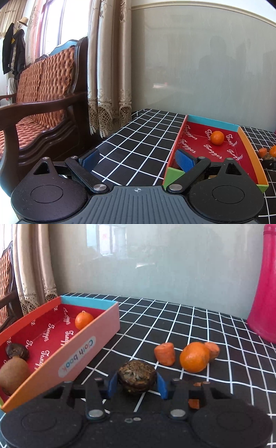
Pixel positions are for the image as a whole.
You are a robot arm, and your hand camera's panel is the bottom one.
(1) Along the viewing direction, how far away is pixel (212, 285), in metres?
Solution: 0.338 metres.
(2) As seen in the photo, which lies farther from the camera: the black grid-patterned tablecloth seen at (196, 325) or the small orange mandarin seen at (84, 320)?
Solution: The black grid-patterned tablecloth.
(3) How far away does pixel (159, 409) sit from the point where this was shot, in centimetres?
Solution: 13.6 centimetres.
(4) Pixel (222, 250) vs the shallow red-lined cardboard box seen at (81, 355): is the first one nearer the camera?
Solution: No.
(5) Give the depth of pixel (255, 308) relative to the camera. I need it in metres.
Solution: 0.259 metres.
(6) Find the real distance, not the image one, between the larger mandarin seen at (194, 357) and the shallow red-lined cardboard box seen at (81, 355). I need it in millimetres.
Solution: 141 millimetres.
